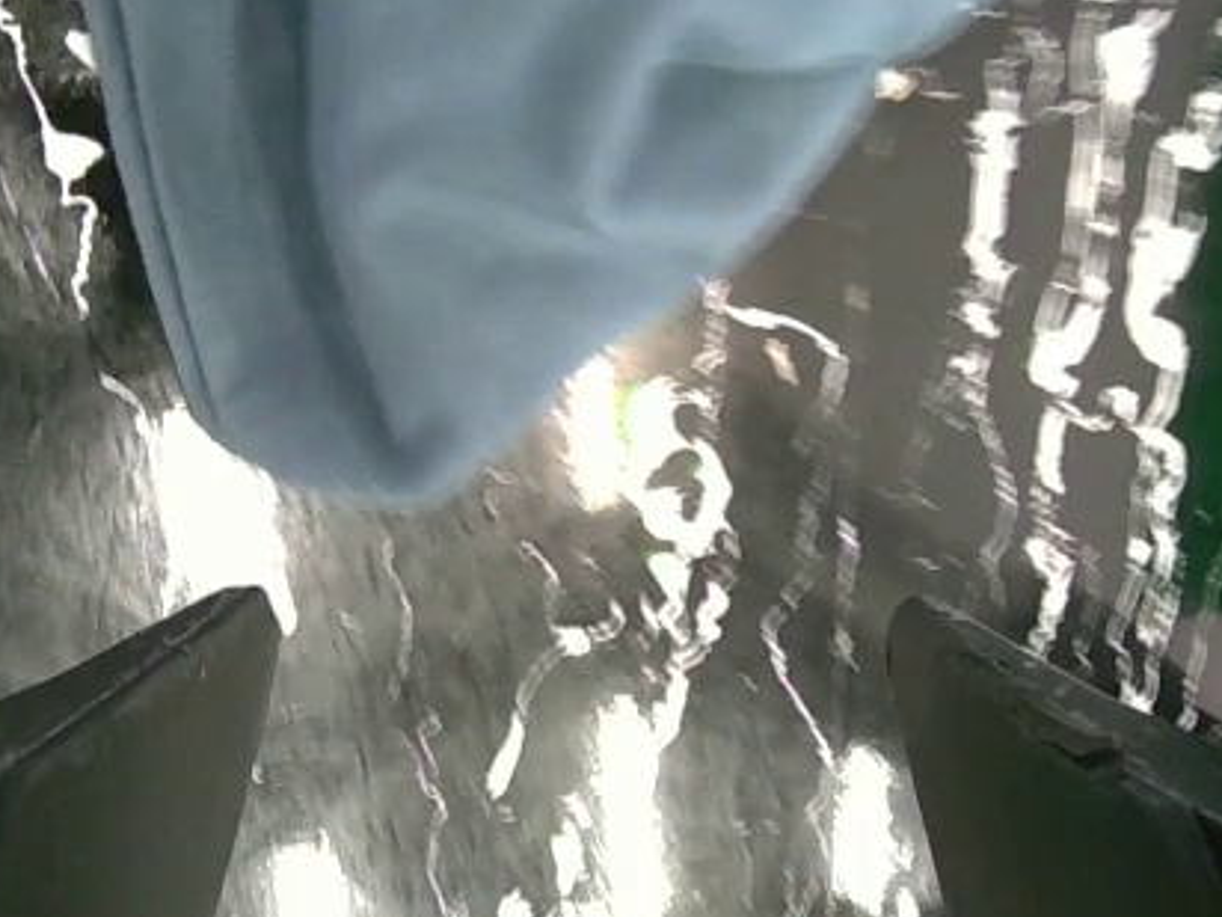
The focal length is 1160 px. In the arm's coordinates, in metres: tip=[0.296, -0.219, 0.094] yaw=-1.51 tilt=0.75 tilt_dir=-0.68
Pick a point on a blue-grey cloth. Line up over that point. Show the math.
Blue-grey cloth: at (481, 40)
Spot straight below the gripper: (415, 502)
Error right in the picture ≈ 0.005 m
Error up in the picture ≈ 0.071 m
Picture right, in the arm's axes = (cos(yaw), sin(yaw)) = (cos(-1.51), sin(-1.51)) = (0.061, -0.998)
Picture up, in the arm's axes = (-sin(yaw), cos(yaw)) = (0.998, 0.061)
Move = error right × picture right + error up × picture up = 0.005 × (0.061, -0.998) + 0.071 × (0.998, 0.061) = (0.071, -0.001) m
Goal = tip + move = (0.296, -0.219) + (0.071, -0.001) = (0.367, -0.220) m
Length of the move = √(0.071² + (-0.001)²) = 0.071 m
Lined up before moving (within 0.02 m)? 0.071 ≥ 0.02, so no
